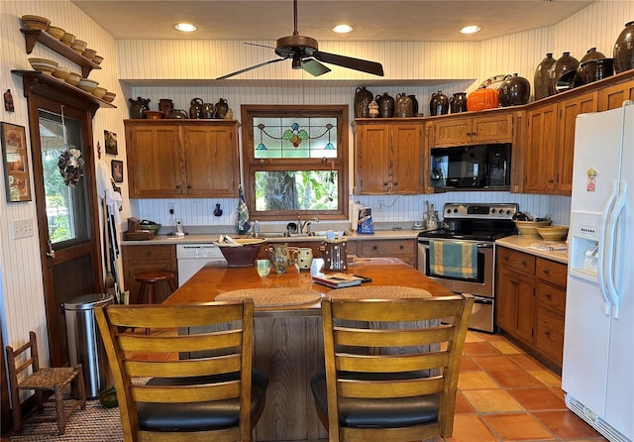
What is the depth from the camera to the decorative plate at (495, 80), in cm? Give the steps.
Edge pixels: (479, 89), (512, 74)
Actual size across the view ≈ 37.0 cm
Size in pixels = √((512 - 479)² + (89 - 74)²) = 36 px
Focal length ≈ 400 px
Distance from the camera = focal length × actual size / size in pixels = 400 × 37.0 / 36 = 411.1 cm
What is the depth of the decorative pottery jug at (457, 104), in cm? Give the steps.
Edge pixels: (458, 92), (458, 113)
Actual size across the view ≈ 21.4 cm
Size in pixels = 113 - 92 = 21 px
Distance from the camera = focal length × actual size / size in pixels = 400 × 21.4 / 21 = 407.6 cm
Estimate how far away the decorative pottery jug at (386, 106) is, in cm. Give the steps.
Edge pixels: (385, 92), (385, 117)
Actual size across the view ≈ 28.2 cm
Size in pixels = 117 - 92 = 25 px
Distance from the camera = focal length × actual size / size in pixels = 400 × 28.2 / 25 = 451.2 cm
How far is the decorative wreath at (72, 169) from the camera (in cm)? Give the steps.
Edge pixels: (70, 147), (70, 187)
Actual size across the view ≈ 29.2 cm
Size in pixels = 187 - 147 = 40 px
Distance from the camera = focal length × actual size / size in pixels = 400 × 29.2 / 40 = 292.0 cm
